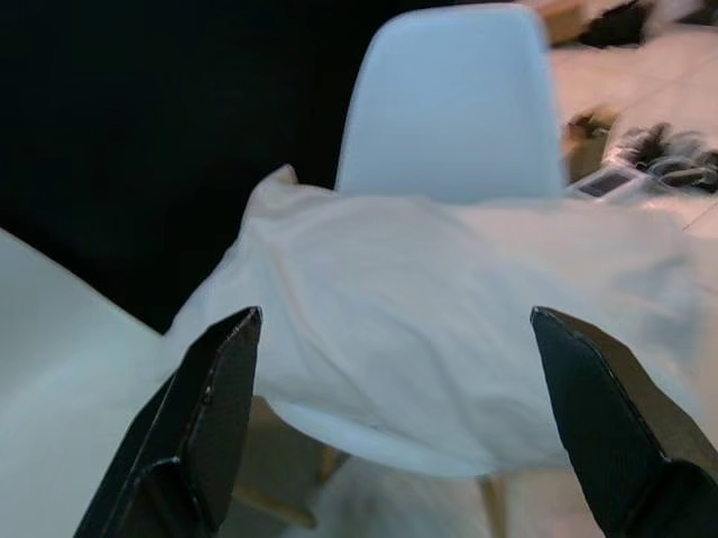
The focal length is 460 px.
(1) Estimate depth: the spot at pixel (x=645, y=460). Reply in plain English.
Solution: Measured from the camera, the spot at pixel (x=645, y=460) is 7.0 cm away.
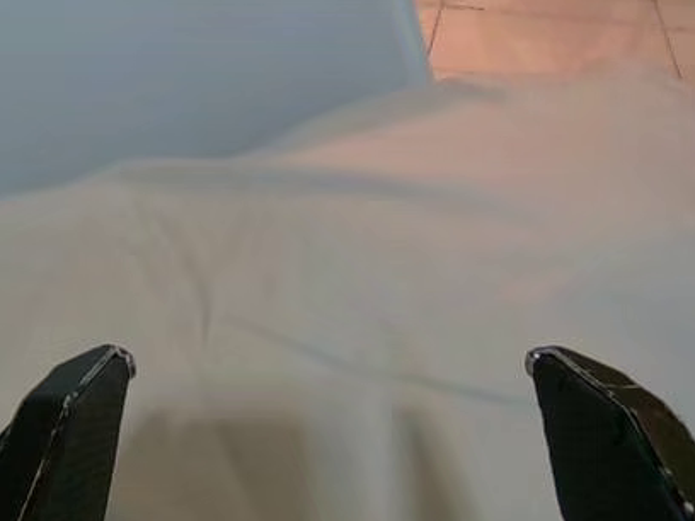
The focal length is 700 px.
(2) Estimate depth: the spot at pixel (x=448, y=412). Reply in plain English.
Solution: Measured from the camera, the spot at pixel (x=448, y=412) is 18.1 cm away.
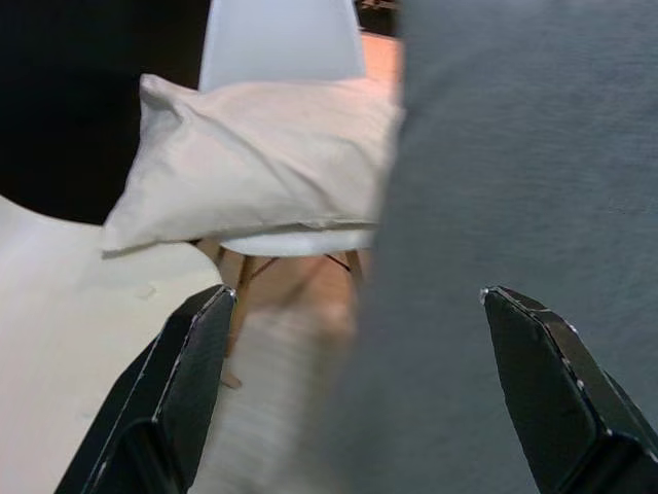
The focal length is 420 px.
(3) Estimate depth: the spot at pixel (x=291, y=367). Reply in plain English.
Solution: Measured from the camera, the spot at pixel (x=291, y=367) is 102.5 cm away.
